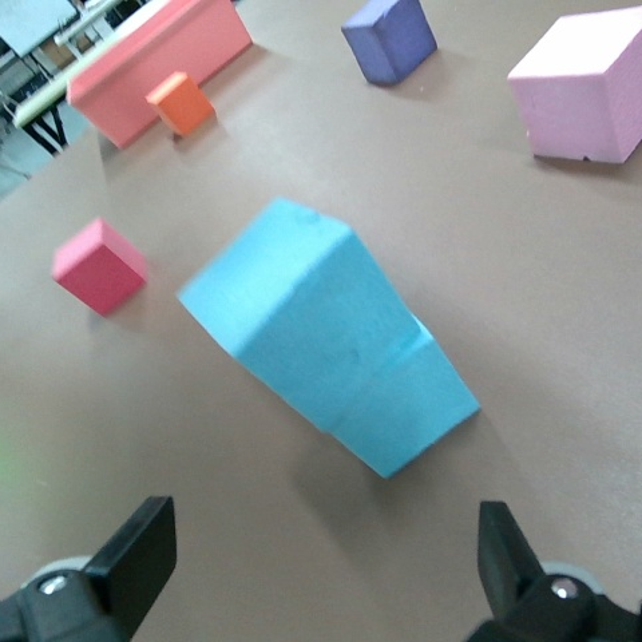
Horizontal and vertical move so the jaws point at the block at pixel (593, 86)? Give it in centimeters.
Slide 14 centimeters right and 17 centimeters up.
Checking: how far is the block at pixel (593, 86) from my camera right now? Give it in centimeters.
It's 28 centimeters away.
